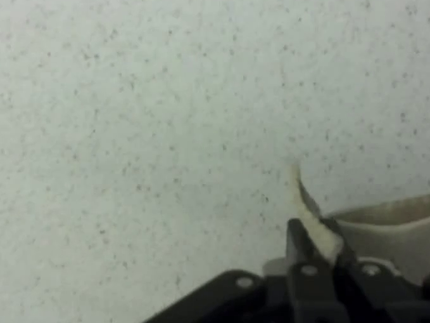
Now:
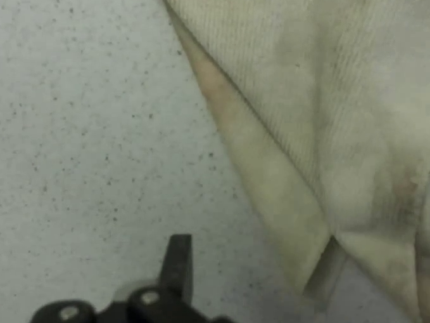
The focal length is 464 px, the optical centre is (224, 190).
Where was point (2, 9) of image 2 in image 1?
out of view
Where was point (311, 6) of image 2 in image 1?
out of view
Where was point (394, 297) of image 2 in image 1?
out of view
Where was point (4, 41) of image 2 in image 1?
out of view
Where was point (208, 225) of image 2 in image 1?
out of view
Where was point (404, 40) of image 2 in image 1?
out of view
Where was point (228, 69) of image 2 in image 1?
out of view
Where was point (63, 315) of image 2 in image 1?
on the gripper
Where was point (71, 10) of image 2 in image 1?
out of view
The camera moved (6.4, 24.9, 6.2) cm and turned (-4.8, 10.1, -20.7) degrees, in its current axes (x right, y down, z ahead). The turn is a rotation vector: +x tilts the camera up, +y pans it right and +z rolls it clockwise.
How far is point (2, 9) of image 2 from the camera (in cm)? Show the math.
Match in image 1: out of view, so can't triangulate
Estimated depth ~ 22.9 cm
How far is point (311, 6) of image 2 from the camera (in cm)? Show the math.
Match in image 1: out of view, so can't triangulate
Estimated depth ~ 20.4 cm
